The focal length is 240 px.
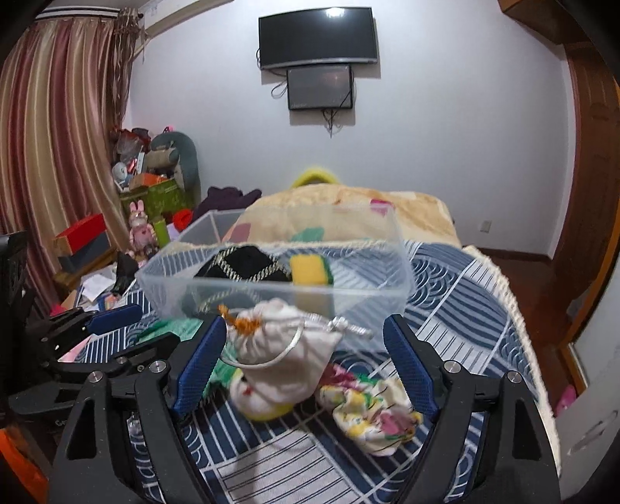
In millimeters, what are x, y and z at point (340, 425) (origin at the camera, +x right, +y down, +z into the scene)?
(18, 81, 95)

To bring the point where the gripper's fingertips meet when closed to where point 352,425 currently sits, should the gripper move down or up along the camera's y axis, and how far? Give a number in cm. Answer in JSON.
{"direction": "down", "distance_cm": 4.3}

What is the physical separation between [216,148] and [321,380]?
1788 mm

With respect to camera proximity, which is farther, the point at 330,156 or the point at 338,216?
the point at 330,156

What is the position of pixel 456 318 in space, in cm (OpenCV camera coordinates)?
(14.4, 5.7, 18.8)

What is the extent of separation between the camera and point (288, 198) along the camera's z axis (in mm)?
805

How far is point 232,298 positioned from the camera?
177 millimetres

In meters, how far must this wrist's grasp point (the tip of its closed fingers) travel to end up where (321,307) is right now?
0.038

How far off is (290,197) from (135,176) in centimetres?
124.0

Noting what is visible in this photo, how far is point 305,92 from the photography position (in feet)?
3.898

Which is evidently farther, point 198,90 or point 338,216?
point 198,90

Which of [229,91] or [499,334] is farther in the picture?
[229,91]

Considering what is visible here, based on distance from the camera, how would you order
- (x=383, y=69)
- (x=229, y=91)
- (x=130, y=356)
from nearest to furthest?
(x=130, y=356) → (x=383, y=69) → (x=229, y=91)

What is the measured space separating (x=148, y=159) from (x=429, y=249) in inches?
75.95

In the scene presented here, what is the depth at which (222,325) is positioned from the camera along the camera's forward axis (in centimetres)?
10.7

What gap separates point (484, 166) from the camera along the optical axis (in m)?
1.193

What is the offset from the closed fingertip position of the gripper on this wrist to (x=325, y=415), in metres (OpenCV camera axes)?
(0.015, 0.076, 0.015)

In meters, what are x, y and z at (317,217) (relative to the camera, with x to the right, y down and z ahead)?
(0.019, -0.052, 0.309)

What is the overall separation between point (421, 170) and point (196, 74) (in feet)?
5.721

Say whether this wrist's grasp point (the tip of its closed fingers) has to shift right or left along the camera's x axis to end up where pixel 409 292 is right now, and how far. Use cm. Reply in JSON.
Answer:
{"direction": "right", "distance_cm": 6.8}

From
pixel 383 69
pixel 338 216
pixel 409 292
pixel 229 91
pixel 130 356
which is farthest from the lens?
pixel 229 91

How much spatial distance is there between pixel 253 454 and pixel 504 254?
212.2cm

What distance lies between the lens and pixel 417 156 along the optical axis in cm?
130.4

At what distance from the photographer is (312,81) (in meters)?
1.142

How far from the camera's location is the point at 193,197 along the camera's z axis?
170.0 cm

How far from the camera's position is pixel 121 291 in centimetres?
55.6

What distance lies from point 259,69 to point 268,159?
0.658 meters
